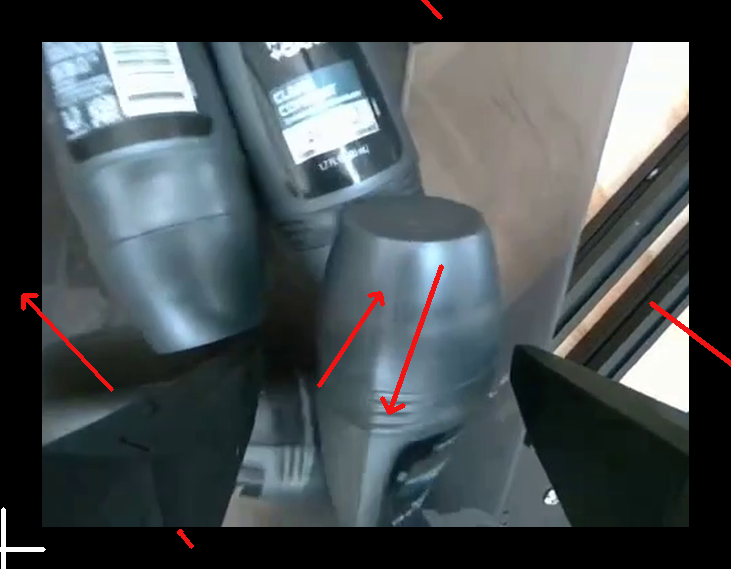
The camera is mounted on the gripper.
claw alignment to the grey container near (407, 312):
0.1 inches to the right, 0.8 inches up.
